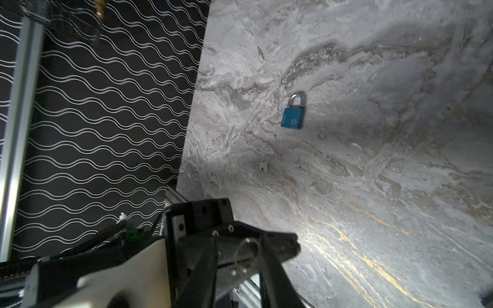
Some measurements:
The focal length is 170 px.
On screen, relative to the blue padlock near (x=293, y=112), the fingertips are lower.
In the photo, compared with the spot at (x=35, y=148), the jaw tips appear lower.
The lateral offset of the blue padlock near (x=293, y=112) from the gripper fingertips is 105 mm to the right.
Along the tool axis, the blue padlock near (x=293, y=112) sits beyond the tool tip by 247 mm.
